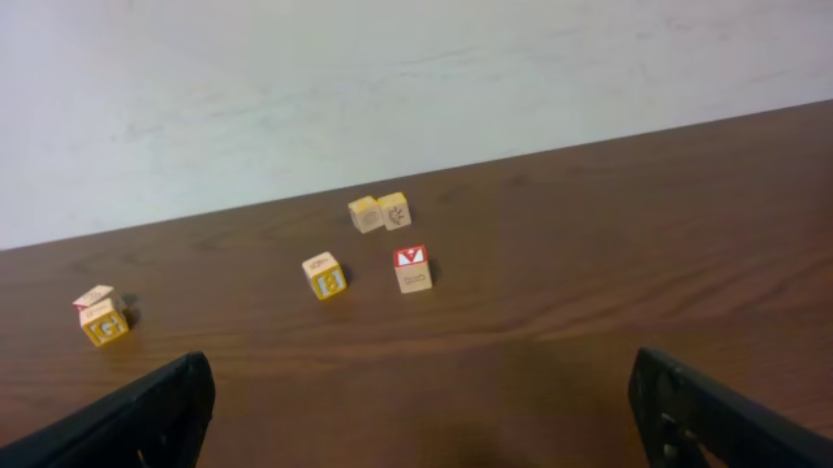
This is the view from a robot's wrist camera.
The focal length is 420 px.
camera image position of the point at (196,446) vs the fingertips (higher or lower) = lower
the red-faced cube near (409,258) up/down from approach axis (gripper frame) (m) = down 0.11
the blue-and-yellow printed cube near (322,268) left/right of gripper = left
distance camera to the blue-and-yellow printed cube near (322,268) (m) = 0.40
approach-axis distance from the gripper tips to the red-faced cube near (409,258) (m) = 0.26
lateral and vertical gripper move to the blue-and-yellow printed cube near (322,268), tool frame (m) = left 0.09, down 0.12
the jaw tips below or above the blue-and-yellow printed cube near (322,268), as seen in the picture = below
